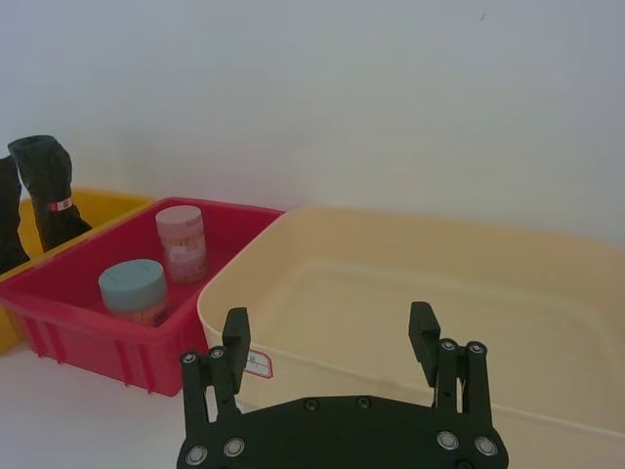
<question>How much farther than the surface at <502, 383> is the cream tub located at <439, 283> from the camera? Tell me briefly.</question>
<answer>12.6 cm.</answer>
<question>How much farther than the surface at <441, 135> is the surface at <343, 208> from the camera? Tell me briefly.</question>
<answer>6.5 cm.</answer>
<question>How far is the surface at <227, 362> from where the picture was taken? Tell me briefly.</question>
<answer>Estimated at 14.2 cm.</answer>
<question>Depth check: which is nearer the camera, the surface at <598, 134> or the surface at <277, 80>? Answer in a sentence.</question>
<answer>The surface at <598, 134> is nearer.</answer>
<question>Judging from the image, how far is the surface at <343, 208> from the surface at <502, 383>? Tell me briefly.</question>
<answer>~24.3 cm</answer>
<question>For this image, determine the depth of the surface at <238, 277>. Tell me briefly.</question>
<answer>34.8 cm or so.</answer>
